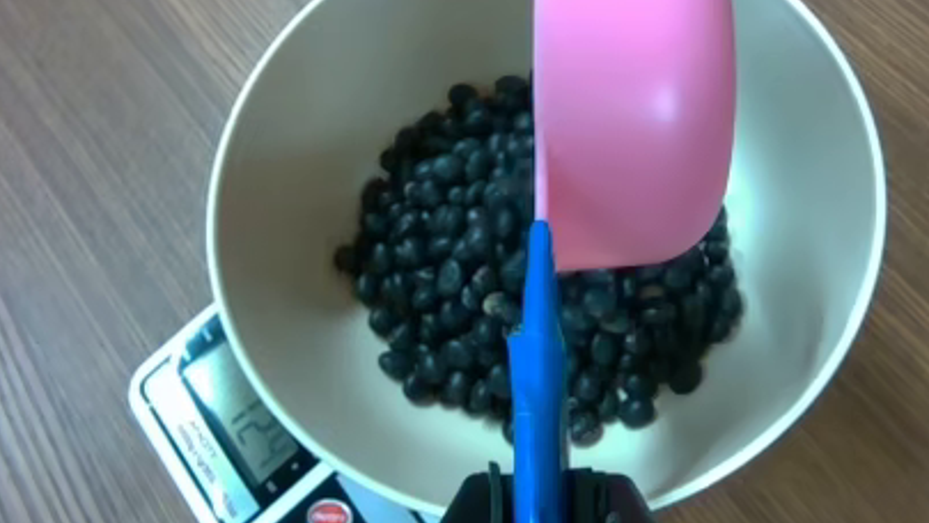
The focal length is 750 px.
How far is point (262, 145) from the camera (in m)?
0.206
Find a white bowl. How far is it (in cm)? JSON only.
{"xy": [416, 24], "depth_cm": 23.1}
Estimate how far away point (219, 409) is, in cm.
25.7
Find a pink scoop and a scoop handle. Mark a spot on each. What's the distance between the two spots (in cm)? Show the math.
Pink scoop: at (636, 26), depth ≈ 12.5 cm
Scoop handle: at (540, 354), depth ≈ 8.8 cm
Offset in the image plane ≈ 5.2 cm
Depth offset = 12.5 - 8.8 = 3.7 cm
Distance = √(offset in the image plane² + depth offset²) = √(5.2² + 3.7²) = 6.4 cm
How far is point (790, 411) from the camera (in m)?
0.160
